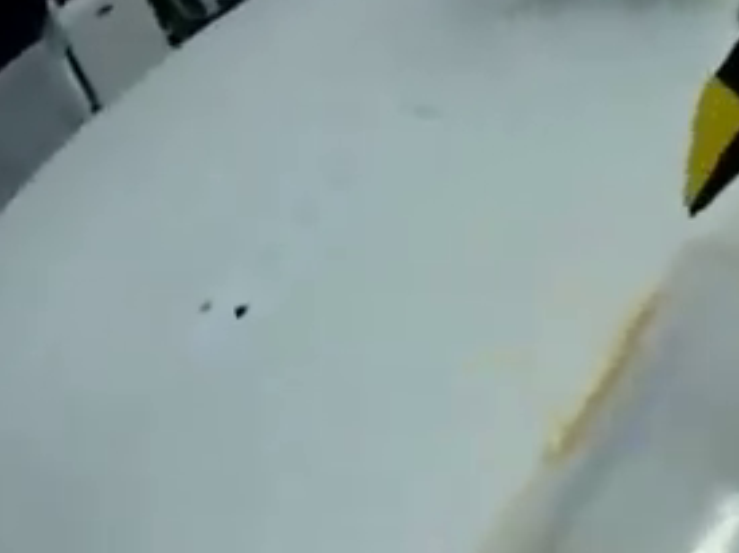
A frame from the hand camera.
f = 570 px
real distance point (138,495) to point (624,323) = 29.4 cm
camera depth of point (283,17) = 74.2 cm
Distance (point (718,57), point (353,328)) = 36.7 cm
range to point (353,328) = 32.3 cm
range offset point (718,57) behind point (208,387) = 5.2 cm
